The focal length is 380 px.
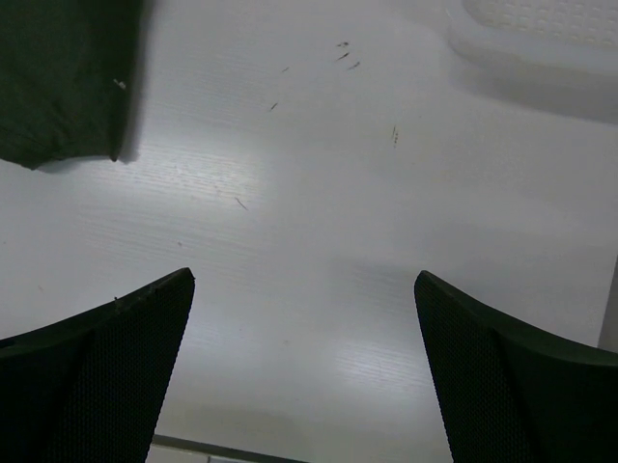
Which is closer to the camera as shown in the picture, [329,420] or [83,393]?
[83,393]

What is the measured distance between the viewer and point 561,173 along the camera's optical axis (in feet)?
1.215

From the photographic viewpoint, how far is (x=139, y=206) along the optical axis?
1.230 ft

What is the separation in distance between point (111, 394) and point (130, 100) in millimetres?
346

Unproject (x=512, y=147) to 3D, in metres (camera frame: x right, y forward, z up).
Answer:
(0.193, 0.367, 0.083)

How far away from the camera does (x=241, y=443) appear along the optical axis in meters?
0.386

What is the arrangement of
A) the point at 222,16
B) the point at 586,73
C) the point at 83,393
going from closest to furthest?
1. the point at 83,393
2. the point at 586,73
3. the point at 222,16

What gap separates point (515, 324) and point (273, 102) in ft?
1.062

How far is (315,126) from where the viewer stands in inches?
14.34

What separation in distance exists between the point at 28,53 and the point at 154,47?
11.4cm

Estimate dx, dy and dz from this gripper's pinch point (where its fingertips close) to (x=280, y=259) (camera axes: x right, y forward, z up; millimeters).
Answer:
(-28, 225, -9)

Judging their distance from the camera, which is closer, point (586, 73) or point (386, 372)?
point (586, 73)

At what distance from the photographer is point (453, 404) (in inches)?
4.18

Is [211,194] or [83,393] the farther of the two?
[211,194]

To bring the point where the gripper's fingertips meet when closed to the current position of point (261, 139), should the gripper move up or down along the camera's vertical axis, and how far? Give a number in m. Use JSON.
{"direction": "up", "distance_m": 0.109}

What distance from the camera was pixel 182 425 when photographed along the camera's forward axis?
1.269 ft

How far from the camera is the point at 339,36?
356 mm

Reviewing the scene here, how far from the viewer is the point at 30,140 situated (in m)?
0.349

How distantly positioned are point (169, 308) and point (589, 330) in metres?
0.417

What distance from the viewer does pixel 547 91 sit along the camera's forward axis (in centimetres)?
36.3

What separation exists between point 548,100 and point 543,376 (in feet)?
1.268

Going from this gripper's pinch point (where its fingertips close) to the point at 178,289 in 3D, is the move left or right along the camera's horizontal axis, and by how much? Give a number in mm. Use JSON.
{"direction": "left", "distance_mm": 43}

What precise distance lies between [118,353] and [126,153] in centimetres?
32.6

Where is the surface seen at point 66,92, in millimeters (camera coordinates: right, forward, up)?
(-234, 355, 133)

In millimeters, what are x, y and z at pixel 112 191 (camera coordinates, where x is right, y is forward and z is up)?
(-200, 374, 40)

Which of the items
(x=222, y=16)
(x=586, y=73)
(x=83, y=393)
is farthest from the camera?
(x=222, y=16)

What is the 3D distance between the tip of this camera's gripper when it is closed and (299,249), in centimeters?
22.4
